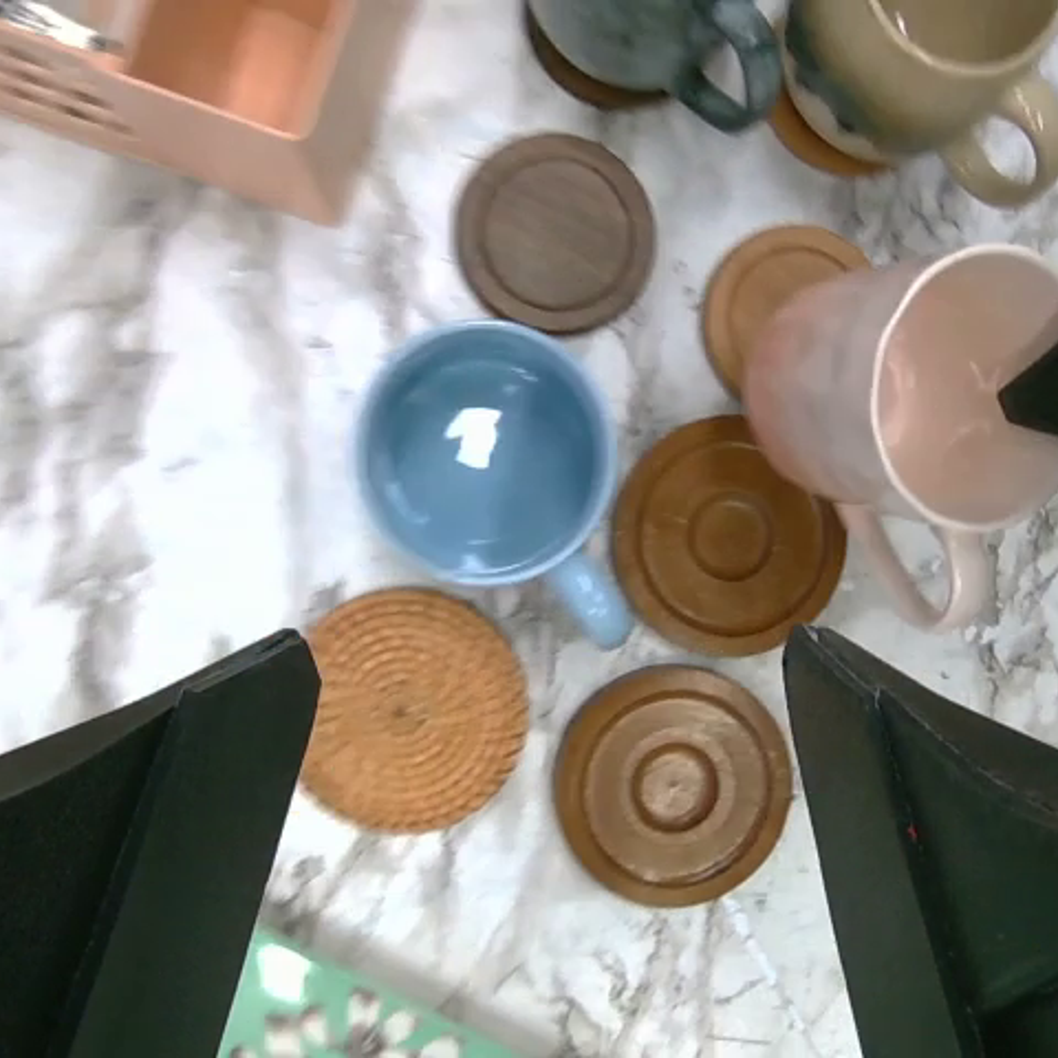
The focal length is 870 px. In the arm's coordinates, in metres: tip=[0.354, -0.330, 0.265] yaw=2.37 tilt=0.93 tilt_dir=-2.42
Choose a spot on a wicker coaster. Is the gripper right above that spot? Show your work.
Wicker coaster: at (422, 706)
Spot straight below the gripper: (508, 610)
Error right in the picture ≈ -0.037 m
Error up in the picture ≈ -0.042 m
Picture right, in the arm's axes = (cos(yaw), sin(yaw)) = (cos(2.37), sin(2.37)) = (-0.717, 0.697)
Picture up, in the arm's axes = (-sin(yaw), cos(yaw)) = (-0.697, -0.717)
Move = error right × picture right + error up × picture up = -0.037 × (-0.717, 0.697) + (-0.042) × (-0.697, -0.717) = (0.056, 0.004) m
Target = tip + move = (0.354, -0.330) + (0.056, 0.004) = (0.410, -0.326) m
Distance to move = √(0.056² + 0.004²) = 0.056 m
Lined up (within 0.02 m)? 0.056 ≥ 0.02, so no
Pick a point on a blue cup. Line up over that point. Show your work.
Blue cup: at (486, 441)
Spot straight below the gripper: (508, 610)
Error right in the picture ≈ -0.010 m
Error up in the picture ≈ 0.072 m
Picture right, in the arm's axes = (cos(yaw), sin(yaw)) = (cos(2.37), sin(2.37)) = (-0.717, 0.697)
Picture up, in the arm's axes = (-sin(yaw), cos(yaw)) = (-0.697, -0.717)
Move = error right × picture right + error up × picture up = -0.010 × (-0.717, 0.697) + 0.072 × (-0.697, -0.717) = (-0.043, -0.059) m
Target = tip + move = (0.354, -0.330) + (-0.043, -0.059) = (0.311, -0.389) m
Distance to move = √((-0.043)² + (-0.059)²) = 0.073 m
Lined up to begin with (within 0.02 m)? 0.073 ≥ 0.02, so no
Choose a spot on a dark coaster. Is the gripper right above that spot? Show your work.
Dark coaster: at (554, 225)
Spot straight below the gripper: (508, 610)
Error right in the picture ≈ 0.019 m
Error up in the picture ≈ 0.169 m
Picture right, in the arm's axes = (cos(yaw), sin(yaw)) = (cos(2.37), sin(2.37)) = (-0.717, 0.697)
Picture up, in the arm's axes = (-sin(yaw), cos(yaw)) = (-0.697, -0.717)
Move = error right × picture right + error up × picture up = 0.019 × (-0.717, 0.697) + 0.169 × (-0.697, -0.717) = (-0.131, -0.108) m
Target = tip + move = (0.354, -0.330) + (-0.131, -0.108) = (0.223, -0.438) m
Distance to move = √((-0.131)² + (-0.108)²) = 0.170 m
Lined up (within 0.02 m)? 0.170 ≥ 0.02, so no
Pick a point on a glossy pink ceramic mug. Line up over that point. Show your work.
Glossy pink ceramic mug: at (995, 307)
Spot straight below the gripper: (508, 610)
Error right in the picture ≈ 0.156 m
Error up in the picture ≈ 0.102 m
Picture right, in the arm's axes = (cos(yaw), sin(yaw)) = (cos(2.37), sin(2.37)) = (-0.717, 0.697)
Picture up, in the arm's axes = (-sin(yaw), cos(yaw)) = (-0.697, -0.717)
Move = error right × picture right + error up × picture up = 0.156 × (-0.717, 0.697) + 0.102 × (-0.697, -0.717) = (-0.183, 0.036) m
Target = tip + move = (0.354, -0.330) + (-0.183, 0.036) = (0.171, -0.294) m
Distance to move = √((-0.183)² + 0.036²) = 0.187 m
Lined up to begin with (within 0.02 m)? 0.187 ≥ 0.02, so no
